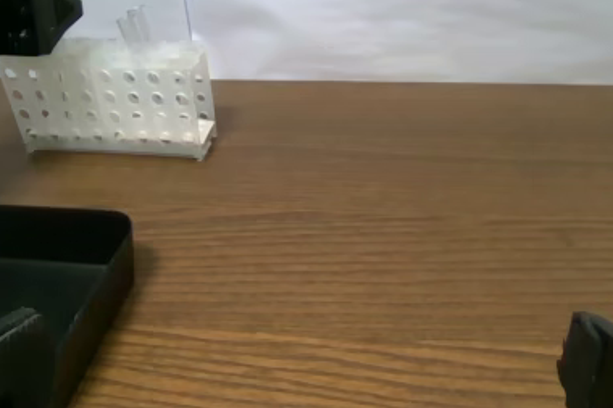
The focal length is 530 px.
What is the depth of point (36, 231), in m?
0.357
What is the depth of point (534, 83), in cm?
60.9
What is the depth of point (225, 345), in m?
0.308
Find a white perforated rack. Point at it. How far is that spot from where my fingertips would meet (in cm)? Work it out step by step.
Where the fingertips would meet: pixel (307, 343), depth ≈ 9.9 cm
White perforated rack: pixel (112, 100), depth ≈ 46.3 cm
Forward = object depth − fingertip depth = 46.3 − 9.9 = 36.4 cm
Right of the fingertips ≈ -17.0 cm
Down from the fingertips ≈ -10.1 cm
Straight-line distance = √(forward² + right² + down²) = √(36.4² + (-17.0)² + (-10.1)²) = 41.4 cm
